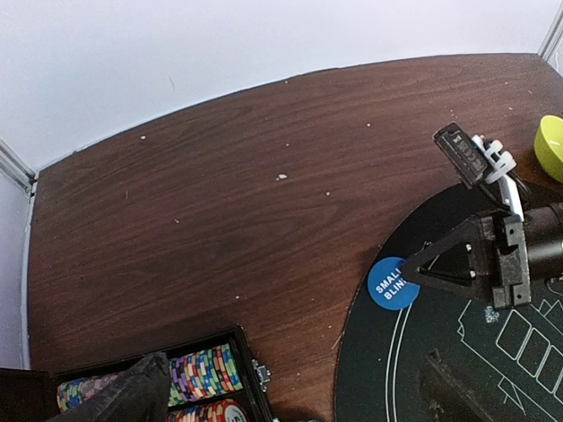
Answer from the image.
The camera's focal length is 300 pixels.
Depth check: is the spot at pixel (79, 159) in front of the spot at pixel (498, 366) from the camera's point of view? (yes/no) no
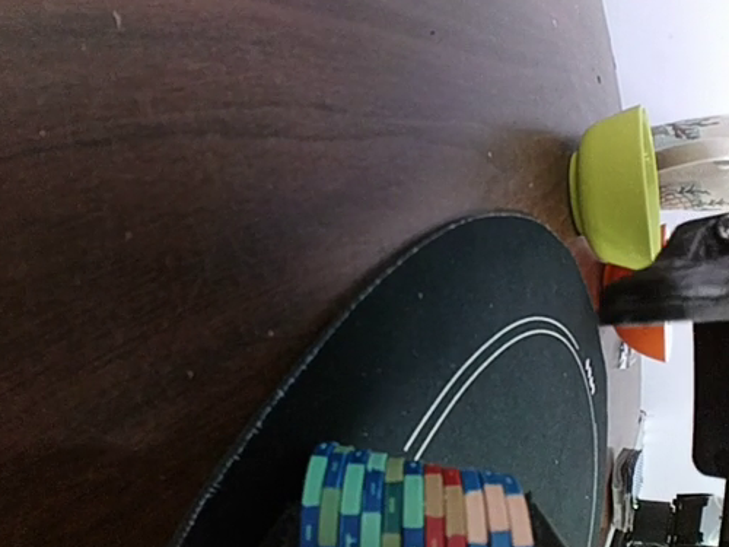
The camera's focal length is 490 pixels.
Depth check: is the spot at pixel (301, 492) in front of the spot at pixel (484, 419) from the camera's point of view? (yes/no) yes
